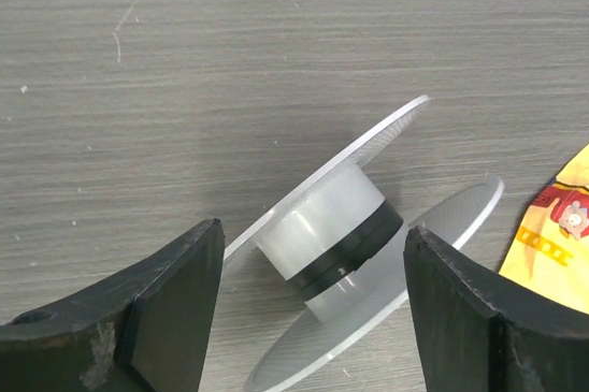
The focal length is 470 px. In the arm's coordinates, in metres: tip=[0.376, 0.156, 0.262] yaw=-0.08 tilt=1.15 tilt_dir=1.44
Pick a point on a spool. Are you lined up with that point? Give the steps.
Spool: pixel (331, 232)
Going straight down, the gripper lands at: (292, 268)
Offset right in the picture ≈ 0.021 m
Offset up in the picture ≈ 0.018 m
Picture right, in the arm's axes = (cos(yaw), sin(yaw)) = (cos(-0.08), sin(-0.08)) = (0.997, -0.080)
Picture up, in the arm's axes = (-sin(yaw), cos(yaw)) = (0.080, 0.997)
Move = offset right × picture right + offset up × picture up = 0.021 × (0.997, -0.080) + 0.018 × (0.080, 0.997) = (0.022, 0.016) m
Goal = tip + move = (0.376, 0.156) + (0.022, 0.016) = (0.398, 0.172) m
Distance to move = √(0.022² + 0.016²) = 0.027 m
Lined up (within 0.02 m)? 0.027 ≥ 0.02, so no
